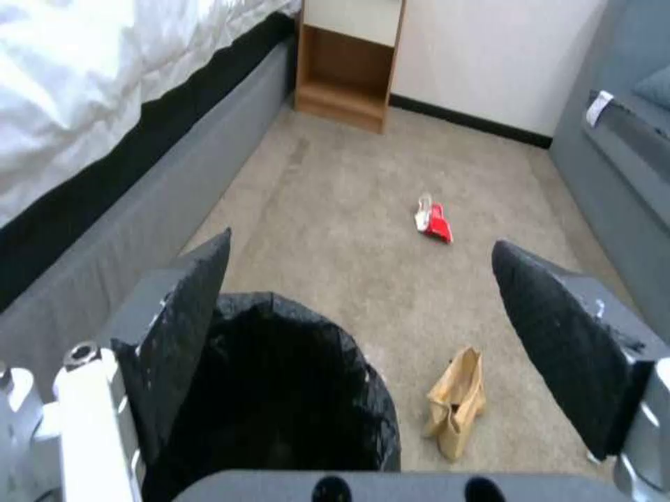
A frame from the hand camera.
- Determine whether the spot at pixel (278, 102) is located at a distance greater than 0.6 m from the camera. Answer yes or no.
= Yes
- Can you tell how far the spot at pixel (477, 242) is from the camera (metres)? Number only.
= 1.07
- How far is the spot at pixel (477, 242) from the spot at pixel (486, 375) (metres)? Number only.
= 0.41
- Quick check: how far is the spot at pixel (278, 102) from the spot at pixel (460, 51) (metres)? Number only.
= 0.86
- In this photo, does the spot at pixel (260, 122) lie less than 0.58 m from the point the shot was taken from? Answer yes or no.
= No
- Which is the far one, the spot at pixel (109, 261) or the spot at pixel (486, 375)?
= spot at pixel (486, 375)
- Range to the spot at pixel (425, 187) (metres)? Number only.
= 1.25
